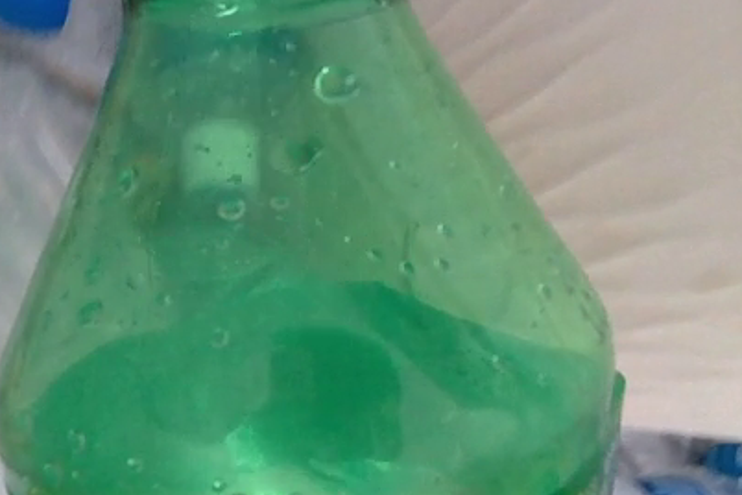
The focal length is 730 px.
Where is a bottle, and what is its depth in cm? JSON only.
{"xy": [305, 420], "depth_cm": 5.3}
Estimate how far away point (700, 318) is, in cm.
16.0
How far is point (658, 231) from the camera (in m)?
0.154
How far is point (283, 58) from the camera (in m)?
0.062
